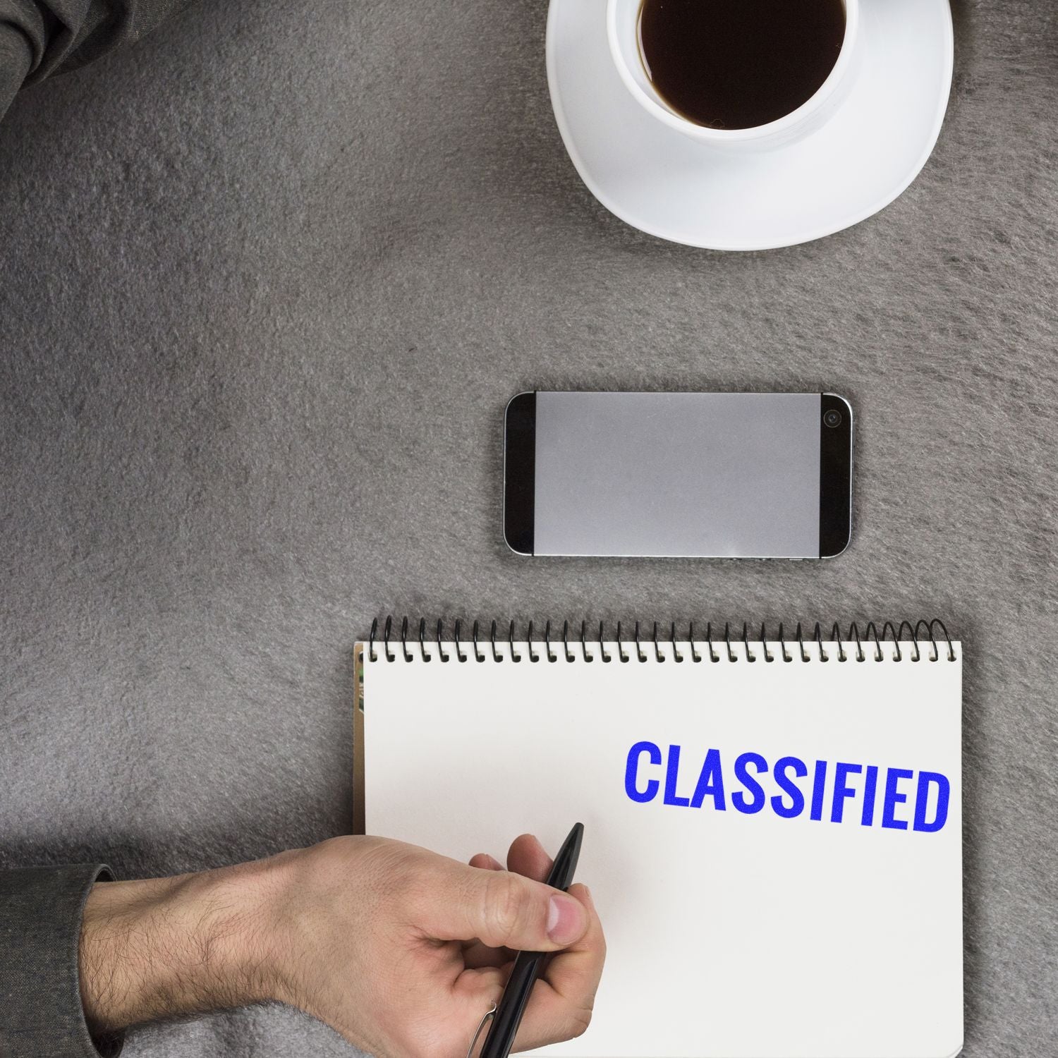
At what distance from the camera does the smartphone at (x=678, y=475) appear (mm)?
around 453 millimetres
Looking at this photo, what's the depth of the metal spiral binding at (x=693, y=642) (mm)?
around 454 millimetres
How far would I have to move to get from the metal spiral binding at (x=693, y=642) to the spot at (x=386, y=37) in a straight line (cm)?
around 24 centimetres
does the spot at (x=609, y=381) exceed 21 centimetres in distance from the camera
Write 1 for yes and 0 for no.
1
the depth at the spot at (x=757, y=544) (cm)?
around 45 centimetres
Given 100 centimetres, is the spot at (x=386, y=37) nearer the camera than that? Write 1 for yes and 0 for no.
1
